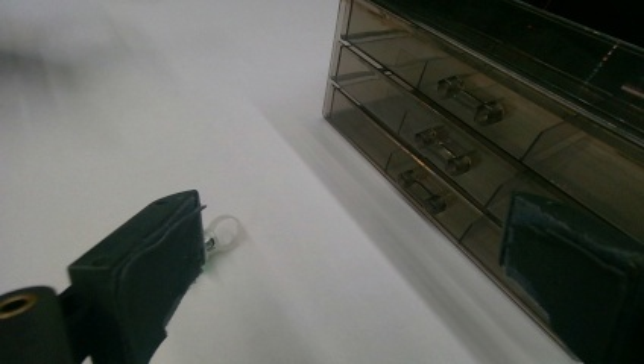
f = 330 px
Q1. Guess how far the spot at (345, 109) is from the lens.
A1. around 25.9 centimetres

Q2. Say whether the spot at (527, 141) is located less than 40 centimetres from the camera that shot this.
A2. yep

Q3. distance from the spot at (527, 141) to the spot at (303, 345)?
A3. around 14.2 centimetres

